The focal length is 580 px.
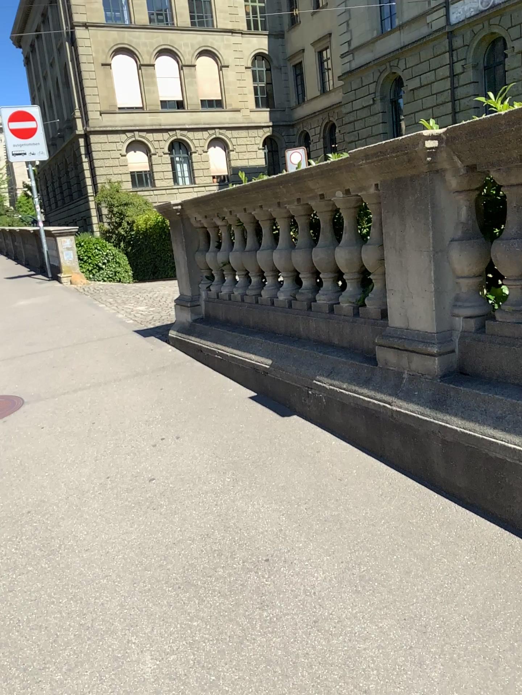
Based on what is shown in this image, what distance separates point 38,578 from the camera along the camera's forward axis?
2.30 meters

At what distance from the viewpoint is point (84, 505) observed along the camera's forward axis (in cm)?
279

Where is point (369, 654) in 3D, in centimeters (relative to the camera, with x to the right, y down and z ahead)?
(32, 92, 174)

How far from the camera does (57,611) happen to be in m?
2.10

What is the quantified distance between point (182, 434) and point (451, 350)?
5.48 ft

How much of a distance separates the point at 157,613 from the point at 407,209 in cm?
197

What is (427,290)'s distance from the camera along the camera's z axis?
2.66 metres

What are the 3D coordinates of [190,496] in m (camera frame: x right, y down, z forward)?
(-0.34, 0.72, 2.76)

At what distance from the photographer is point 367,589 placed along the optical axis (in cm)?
202

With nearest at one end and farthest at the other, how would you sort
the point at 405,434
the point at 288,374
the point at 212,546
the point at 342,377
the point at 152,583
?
1. the point at 152,583
2. the point at 212,546
3. the point at 405,434
4. the point at 342,377
5. the point at 288,374

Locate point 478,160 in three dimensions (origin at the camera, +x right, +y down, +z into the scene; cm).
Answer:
(86, -74, 231)

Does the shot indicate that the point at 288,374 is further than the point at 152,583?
Yes

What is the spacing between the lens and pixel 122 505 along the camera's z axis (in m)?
2.75

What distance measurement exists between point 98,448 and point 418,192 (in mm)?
2230

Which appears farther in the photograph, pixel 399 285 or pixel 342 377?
pixel 342 377

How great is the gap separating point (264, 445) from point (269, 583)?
1176mm

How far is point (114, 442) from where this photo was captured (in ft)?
11.3

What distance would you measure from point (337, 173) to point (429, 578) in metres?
1.98

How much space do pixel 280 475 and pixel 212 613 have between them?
98 centimetres

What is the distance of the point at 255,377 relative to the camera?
4133 millimetres

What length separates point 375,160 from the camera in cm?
271

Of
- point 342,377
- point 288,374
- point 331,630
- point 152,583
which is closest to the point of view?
point 331,630

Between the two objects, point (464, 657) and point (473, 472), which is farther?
point (473, 472)
